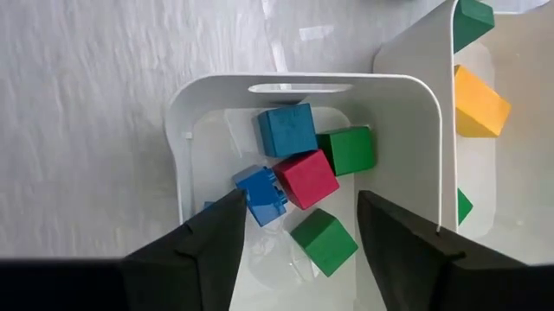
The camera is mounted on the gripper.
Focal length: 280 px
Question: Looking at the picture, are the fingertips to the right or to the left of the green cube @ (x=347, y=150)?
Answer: Left.

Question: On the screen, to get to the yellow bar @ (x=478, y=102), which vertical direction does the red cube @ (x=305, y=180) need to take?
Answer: Up.

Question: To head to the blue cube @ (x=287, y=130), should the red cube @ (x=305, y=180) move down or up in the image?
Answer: Up.

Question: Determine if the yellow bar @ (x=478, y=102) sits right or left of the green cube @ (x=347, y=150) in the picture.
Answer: Right.

